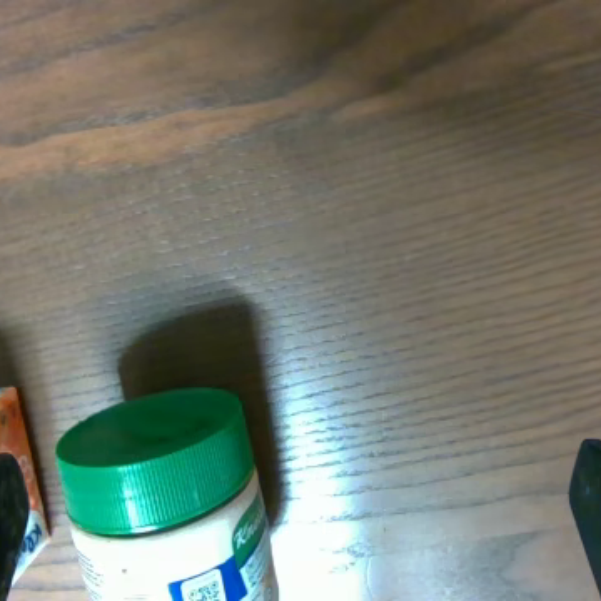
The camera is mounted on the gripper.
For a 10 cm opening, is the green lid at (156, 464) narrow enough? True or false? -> True.
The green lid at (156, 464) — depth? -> 162 mm.
